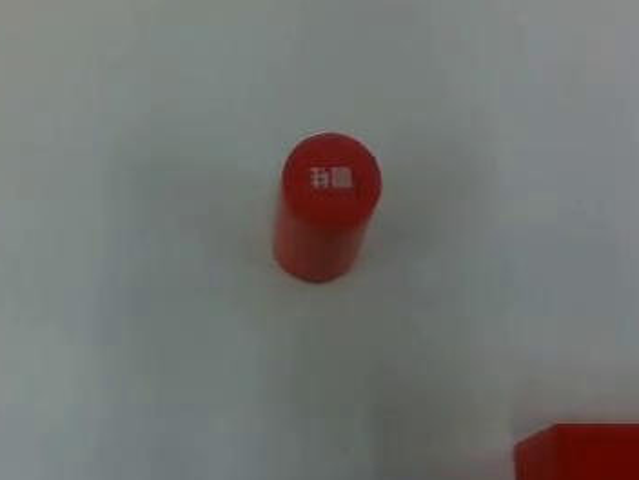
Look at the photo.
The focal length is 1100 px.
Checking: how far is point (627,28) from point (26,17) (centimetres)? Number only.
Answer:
21.4
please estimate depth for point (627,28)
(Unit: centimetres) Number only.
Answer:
41.5
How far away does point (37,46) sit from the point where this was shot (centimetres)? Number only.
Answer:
39.8
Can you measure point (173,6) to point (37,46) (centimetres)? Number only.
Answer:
5.1
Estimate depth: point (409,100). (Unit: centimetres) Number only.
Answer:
40.0
